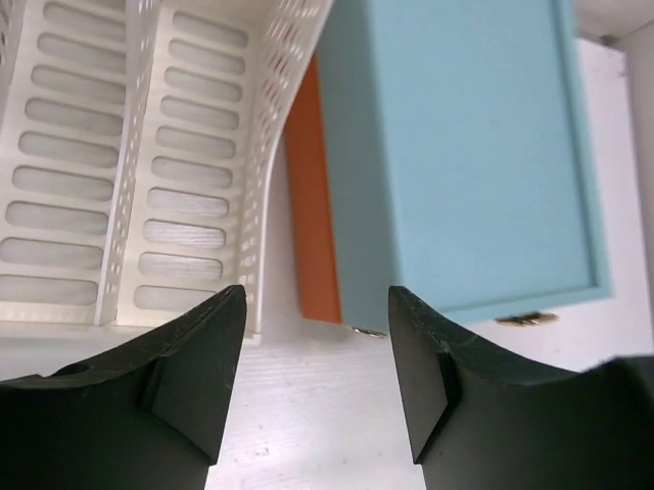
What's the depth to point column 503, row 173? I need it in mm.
229 millimetres
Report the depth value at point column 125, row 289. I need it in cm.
27.4 centimetres
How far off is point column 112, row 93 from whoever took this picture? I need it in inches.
11.1 inches
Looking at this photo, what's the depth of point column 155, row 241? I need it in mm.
285 millimetres
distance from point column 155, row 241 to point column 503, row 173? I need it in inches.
9.2 inches
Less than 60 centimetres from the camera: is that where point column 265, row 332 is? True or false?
true
